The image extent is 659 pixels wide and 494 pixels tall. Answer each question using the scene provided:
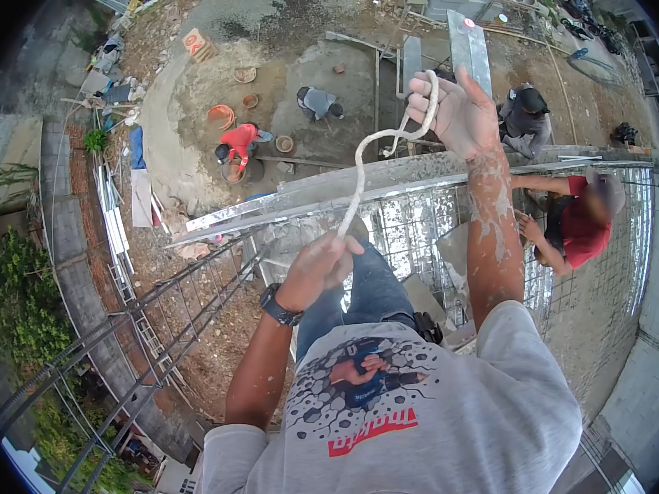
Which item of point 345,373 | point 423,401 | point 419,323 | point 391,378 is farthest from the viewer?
point 419,323

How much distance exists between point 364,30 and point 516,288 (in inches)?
220.01

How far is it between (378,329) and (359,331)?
0.043 metres

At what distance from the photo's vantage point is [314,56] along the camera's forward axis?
3733 mm

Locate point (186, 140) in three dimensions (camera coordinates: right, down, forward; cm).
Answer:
(-246.3, -182.4, 356.4)

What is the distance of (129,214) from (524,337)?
643.4 cm

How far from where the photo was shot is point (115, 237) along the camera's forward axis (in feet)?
14.236

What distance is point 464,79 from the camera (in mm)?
222

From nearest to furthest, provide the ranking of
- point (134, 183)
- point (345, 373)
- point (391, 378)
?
point (391, 378) < point (345, 373) < point (134, 183)

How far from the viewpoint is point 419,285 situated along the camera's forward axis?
140.2 centimetres

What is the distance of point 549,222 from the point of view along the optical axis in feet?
3.742

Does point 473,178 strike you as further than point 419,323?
No

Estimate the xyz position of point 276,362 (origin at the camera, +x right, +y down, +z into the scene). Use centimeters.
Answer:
(-8.4, 17.8, 35.8)

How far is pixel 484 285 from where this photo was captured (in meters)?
0.321

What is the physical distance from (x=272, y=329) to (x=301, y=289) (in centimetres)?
8.1

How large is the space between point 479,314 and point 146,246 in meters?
6.020

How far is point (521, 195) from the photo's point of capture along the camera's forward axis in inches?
49.02

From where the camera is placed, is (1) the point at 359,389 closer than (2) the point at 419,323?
Yes

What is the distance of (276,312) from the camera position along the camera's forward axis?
0.349m

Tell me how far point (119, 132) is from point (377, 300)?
663.3 cm

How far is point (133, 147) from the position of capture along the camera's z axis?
402.1cm

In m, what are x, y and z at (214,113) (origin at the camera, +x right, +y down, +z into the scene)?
(-1.987, -2.273, 3.545)

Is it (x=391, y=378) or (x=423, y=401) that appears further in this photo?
(x=391, y=378)
